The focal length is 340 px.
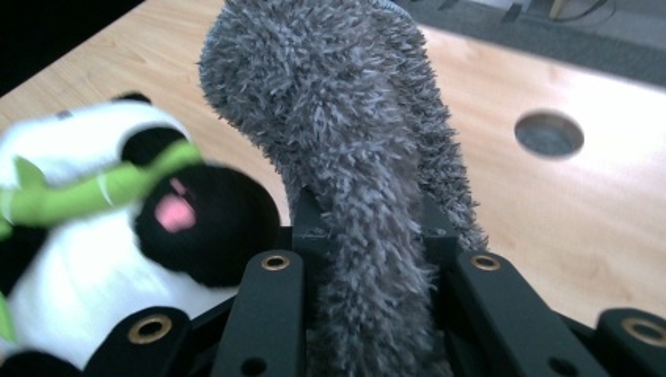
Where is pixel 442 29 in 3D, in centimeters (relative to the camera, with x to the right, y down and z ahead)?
(43.5, -63.0, 134.6)

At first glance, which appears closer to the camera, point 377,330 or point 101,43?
point 377,330

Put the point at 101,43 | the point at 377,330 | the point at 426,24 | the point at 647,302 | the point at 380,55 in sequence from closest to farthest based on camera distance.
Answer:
the point at 377,330
the point at 380,55
the point at 647,302
the point at 101,43
the point at 426,24

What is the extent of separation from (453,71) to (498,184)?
12.9 centimetres

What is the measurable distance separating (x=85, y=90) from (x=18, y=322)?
344 mm

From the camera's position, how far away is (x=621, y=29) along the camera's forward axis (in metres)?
1.184

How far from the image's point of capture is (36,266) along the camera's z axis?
15.2 cm

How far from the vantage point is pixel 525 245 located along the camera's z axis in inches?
8.95

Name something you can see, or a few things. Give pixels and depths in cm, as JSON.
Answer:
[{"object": "sock", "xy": [354, 157], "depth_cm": 7.9}]

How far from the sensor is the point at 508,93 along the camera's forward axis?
0.300 metres

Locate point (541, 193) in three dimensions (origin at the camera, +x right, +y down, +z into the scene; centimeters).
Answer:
(15.1, 0.4, 24.6)

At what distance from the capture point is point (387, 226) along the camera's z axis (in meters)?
0.074

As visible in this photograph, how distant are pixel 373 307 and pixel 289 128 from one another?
50 millimetres

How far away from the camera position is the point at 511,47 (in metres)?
1.233

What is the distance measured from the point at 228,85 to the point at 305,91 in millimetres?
26

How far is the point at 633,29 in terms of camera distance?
1175mm

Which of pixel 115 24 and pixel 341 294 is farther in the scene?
pixel 115 24

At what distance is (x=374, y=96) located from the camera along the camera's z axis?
84 mm
